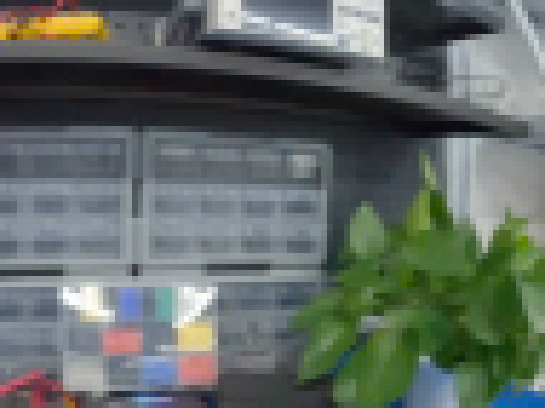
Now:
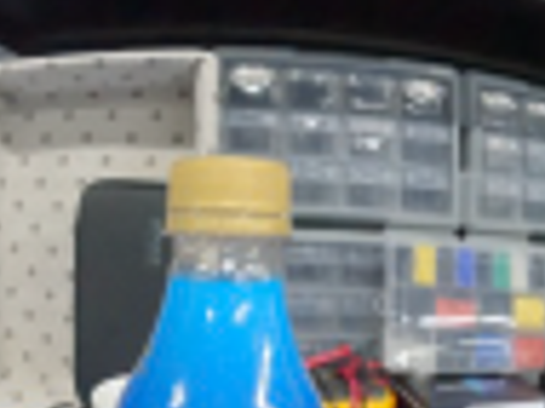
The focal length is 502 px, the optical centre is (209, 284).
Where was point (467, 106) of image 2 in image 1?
[141, 161]
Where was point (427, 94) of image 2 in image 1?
[103, 155]
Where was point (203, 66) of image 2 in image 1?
out of view
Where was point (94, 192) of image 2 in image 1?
out of view
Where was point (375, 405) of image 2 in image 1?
out of view
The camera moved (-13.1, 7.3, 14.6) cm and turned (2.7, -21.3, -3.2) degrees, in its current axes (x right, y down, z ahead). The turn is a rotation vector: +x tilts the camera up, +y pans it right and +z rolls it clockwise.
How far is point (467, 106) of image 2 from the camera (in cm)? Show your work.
In image 1: (141, 161)
Lens distortion: too large to triangulate
Depth ≈ 48.6 cm
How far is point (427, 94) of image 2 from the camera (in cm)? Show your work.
In image 1: (103, 155)
Lens distortion: too large to triangulate
Depth ≈ 48.9 cm
